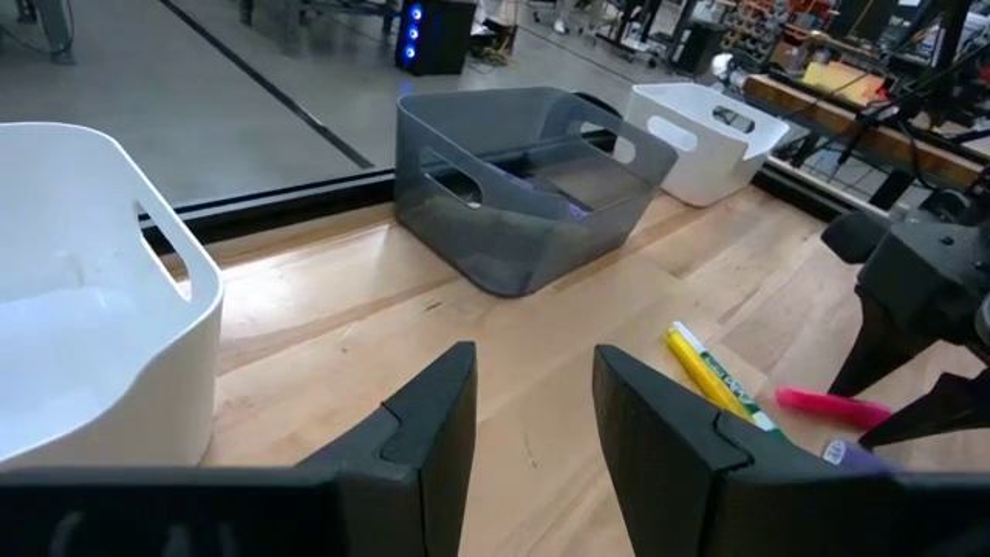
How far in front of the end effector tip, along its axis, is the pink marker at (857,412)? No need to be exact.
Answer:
approximately 17 cm
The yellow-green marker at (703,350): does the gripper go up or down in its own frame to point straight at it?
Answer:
down
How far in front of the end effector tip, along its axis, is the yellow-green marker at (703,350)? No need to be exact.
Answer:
approximately 19 cm
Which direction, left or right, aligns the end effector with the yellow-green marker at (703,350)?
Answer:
right
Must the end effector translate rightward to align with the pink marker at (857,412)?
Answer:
yes
